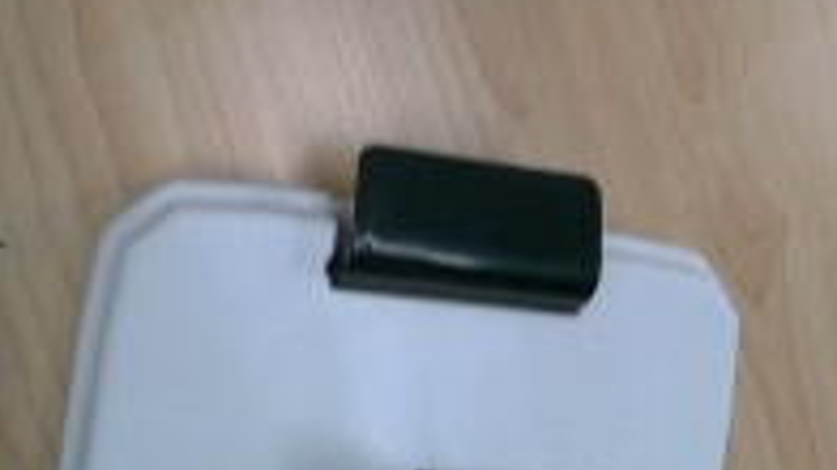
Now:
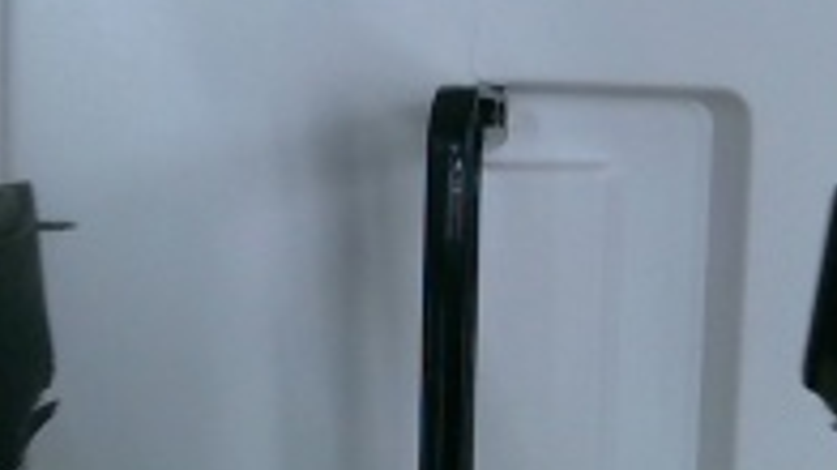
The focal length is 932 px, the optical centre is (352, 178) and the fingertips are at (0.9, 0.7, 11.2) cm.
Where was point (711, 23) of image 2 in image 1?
[596, 433]
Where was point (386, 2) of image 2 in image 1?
[358, 409]
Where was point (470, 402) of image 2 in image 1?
out of view
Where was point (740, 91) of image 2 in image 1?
out of view
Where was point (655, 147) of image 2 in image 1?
out of view
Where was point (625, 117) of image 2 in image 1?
out of view
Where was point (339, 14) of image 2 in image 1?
[323, 418]
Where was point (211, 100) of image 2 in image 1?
out of view
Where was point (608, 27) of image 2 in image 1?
[519, 433]
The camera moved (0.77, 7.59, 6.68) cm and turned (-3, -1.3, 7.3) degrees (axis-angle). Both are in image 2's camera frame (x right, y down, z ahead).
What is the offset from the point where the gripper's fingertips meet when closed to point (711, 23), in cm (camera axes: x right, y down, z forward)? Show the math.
Same point in image 1: (596, 433)
Lens distortion: small
Corrected for the turn = (596, 433) rotated by (3, 1.3, -7.3) degrees = (643, 349)
Disparity in y = 349 - 23 = 326 px
Pixels from centre = 349 - 178 = 171 px
Depth = (focal length * move down - pixels from centre * move ahead) / disparity = (932 * 7.59 - 171 * 6.68) / 326 = (7073.88 - 1142.28) / 326 = 5931.6 / 326 = 18.2 cm
Right of the camera = (x - centre x) * depth / focal length = (711 - 352) * 18.2 / 932 = 7.0 cm
Down from the camera = (y - centre y) * depth / focal length = (23 - 178) * 18.2 / 932 = -3.0 cm
Offset = (right, down, depth) - fingertips = (7.0, -3.0, 18.2) - (0.9, 0.7, 11.2) = (6.1, -3.7, 7.0) cm
If I closed now, would that point be between the fingertips? no
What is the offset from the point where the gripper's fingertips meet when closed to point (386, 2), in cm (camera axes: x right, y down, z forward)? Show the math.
Same point in image 1: (358, 409)
Lens distortion: small
Corrected for the turn = (358, 409) rotated by (3, 1.3, -7.3) degrees = (405, 354)
Disparity in y = 354 - 2 = 352 px
Pixels from centre = 354 - 178 = 176 px
Depth = (focal length * move down - pixels from centre * move ahead) / disparity = (932 * 7.59 - 176 * 6.68) / 352 = (7073.88 - 1175.68) / 352 = 5898.2 / 352 = 16.8 cm
Right of the camera = (x - centre x) * depth / focal length = (386 - 352) * 16.8 / 932 = 0.6 cm
Down from the camera = (y - centre y) * depth / focal length = (2 - 178) * 16.8 / 932 = -3.2 cm
Offset = (right, down, depth) - fingertips = (0.6, -3.2, 16.8) - (0.9, 0.7, 11.2) = (-0.3, -3.9, 5.6) cm
If I closed now, would that point be between the fingertips? no
